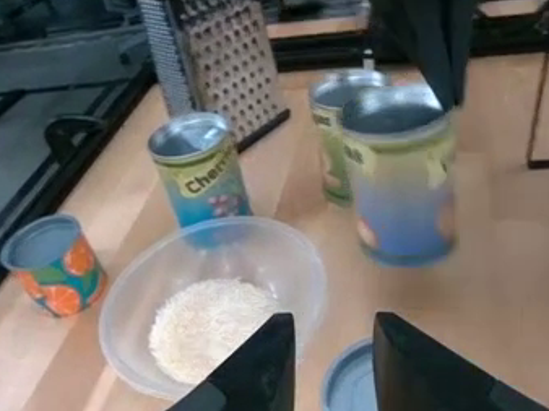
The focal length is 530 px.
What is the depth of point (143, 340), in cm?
38.4
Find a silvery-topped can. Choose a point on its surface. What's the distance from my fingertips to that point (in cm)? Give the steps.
Where the fingertips would meet: at (331, 333), depth ≈ 11.0 cm
Silvery-topped can: at (192, 143), depth ≈ 42.8 cm
Forward = object depth - fingertip depth = 42.8 - 11.0 = 31.8 cm
Right of the fingertips ≈ -8.3 cm
Down from the fingertips ≈ -9.8 cm
Straight-line distance = √(forward² + right² + down²) = √(31.8² + (-8.3)² + (-9.8)²) = 34.3 cm
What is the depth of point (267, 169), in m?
0.54
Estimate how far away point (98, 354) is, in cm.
39.7
